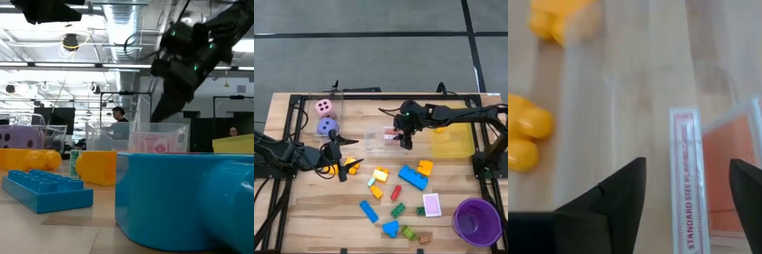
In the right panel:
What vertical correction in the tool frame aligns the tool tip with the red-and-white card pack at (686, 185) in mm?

down: 20

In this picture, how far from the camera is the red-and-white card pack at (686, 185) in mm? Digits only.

129

